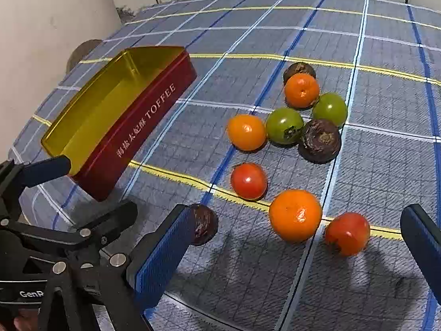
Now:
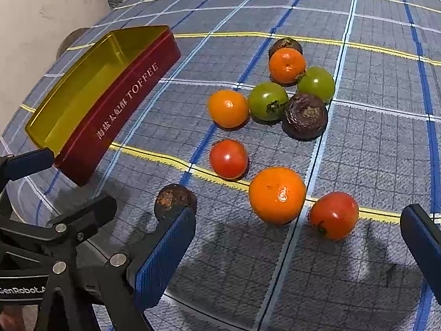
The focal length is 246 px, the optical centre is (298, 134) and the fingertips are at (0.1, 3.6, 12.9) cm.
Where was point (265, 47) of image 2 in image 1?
[280, 70]
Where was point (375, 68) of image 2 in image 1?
[385, 91]
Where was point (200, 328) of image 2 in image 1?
out of view
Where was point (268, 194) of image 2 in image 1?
[288, 215]
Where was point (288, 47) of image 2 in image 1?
[302, 72]
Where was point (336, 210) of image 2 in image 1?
[349, 228]
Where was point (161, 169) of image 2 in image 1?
[182, 188]
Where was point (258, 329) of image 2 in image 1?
out of view
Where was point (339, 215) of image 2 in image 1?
[352, 233]
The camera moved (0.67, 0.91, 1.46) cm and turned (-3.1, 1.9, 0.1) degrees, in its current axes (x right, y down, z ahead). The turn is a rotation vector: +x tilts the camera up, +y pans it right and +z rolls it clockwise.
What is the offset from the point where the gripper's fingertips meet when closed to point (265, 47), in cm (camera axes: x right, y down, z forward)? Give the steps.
In image 1: (280, 70)
Lens distortion: small
Corrected for the turn = (280, 70) rotated by (3.1, -1.9, -0.1) degrees = (271, 55)
Parallax in y = 55 − 47 = 8 px, too small to triangulate
Depth by eye ≈ 30.9 cm
Right of the camera ≈ -4.3 cm
Down from the camera ≈ -11.5 cm
From the fingertips = (right, down, depth) − fingertips = (-4.3, -11.5, 30.9) − (0.1, 3.6, 12.9) = (-4.4, -15.1, 18.0) cm
Would the fingertips close on that exact spot? no
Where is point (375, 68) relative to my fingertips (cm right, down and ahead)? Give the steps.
In image 1: (385, 91)
Lens distortion: too large to triangulate
Depth by eye ≈ 27.4 cm
Right of the camera ≈ 9.2 cm
Down from the camera ≈ -7.8 cm
From the fingertips = (right, down, depth) − fingertips = (9.2, -7.8, 27.4) − (0.1, 3.6, 12.9) = (9.1, -11.4, 14.5) cm
Would the fingertips close on that exact spot? no
